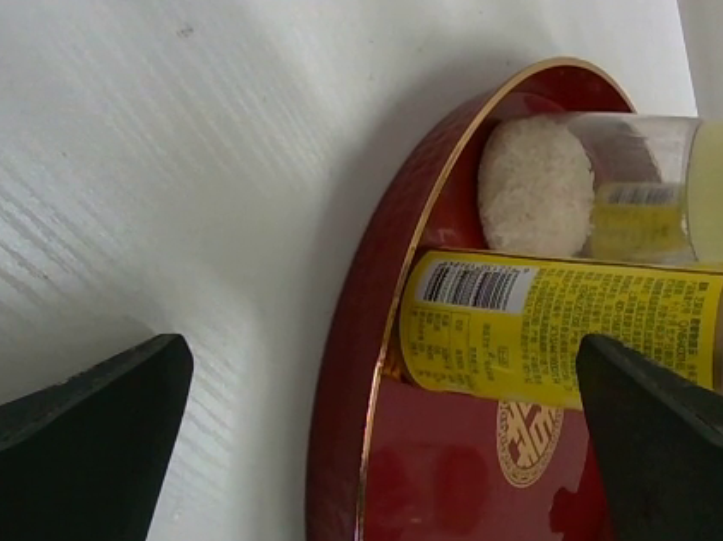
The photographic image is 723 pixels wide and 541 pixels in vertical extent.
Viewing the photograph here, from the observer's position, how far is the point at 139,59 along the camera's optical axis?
14.6cm

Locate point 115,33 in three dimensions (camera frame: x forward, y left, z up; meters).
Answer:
(0.142, 0.051, 0.049)

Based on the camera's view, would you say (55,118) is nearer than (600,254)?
Yes

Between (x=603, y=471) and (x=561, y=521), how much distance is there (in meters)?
0.229

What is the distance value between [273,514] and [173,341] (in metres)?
0.063

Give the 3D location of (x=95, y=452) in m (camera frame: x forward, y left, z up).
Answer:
(0.113, 0.044, -0.030)

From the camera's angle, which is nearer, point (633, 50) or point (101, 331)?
point (101, 331)

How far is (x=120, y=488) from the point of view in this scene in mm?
121

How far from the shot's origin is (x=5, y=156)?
12.7 centimetres

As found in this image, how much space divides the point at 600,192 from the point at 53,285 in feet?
0.592

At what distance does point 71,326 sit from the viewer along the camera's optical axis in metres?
0.138

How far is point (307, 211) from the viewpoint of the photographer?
0.615ft

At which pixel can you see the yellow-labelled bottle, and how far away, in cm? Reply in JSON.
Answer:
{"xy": [569, 326], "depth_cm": 16.0}

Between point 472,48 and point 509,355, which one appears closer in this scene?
point 509,355

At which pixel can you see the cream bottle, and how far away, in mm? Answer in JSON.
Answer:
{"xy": [638, 189], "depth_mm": 224}

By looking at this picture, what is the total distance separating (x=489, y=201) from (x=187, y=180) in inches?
4.91

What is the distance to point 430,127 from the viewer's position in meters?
0.231

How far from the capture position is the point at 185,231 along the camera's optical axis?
0.517ft

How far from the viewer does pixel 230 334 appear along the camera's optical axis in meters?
0.169
